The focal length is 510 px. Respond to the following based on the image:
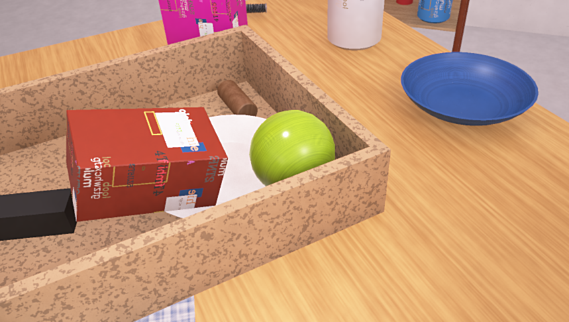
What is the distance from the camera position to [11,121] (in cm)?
56.2

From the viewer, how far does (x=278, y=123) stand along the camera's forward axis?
44.2 centimetres

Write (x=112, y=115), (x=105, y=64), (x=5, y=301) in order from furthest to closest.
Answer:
(x=105, y=64) → (x=112, y=115) → (x=5, y=301)

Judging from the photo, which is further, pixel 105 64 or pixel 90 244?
pixel 105 64

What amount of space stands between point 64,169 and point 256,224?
0.859 ft

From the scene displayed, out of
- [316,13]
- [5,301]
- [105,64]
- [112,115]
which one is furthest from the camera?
[316,13]

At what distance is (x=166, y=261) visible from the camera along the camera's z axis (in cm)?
38.5

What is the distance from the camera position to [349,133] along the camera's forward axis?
470 millimetres

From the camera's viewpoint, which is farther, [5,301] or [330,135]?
[330,135]

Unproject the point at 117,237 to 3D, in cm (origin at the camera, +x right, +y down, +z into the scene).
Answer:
(-15.4, 7.0, 47.2)

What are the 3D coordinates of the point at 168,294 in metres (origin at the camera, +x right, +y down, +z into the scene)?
(-0.092, 0.106, 0.407)

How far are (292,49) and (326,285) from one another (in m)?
0.422

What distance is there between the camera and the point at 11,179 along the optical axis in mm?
544

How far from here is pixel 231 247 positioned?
411mm

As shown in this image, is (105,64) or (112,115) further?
(105,64)

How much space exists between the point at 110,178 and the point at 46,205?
10.0cm

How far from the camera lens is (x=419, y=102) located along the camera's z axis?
571 mm

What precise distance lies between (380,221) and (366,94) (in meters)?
0.221

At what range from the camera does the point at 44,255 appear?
45.9cm

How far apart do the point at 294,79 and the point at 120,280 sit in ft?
0.897

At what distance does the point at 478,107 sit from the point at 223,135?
303 millimetres

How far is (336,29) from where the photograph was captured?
2.383 ft

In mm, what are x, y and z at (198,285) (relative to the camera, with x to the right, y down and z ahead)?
(-70, 102, 418)
